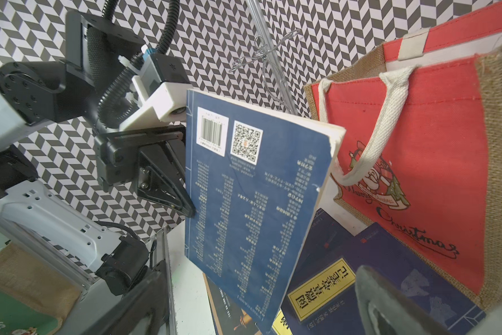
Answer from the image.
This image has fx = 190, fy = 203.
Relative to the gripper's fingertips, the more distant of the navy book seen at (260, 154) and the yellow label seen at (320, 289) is the yellow label.
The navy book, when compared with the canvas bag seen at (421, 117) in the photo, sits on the left.
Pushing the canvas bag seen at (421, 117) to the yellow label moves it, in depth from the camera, farther
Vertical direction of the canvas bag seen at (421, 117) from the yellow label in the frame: up
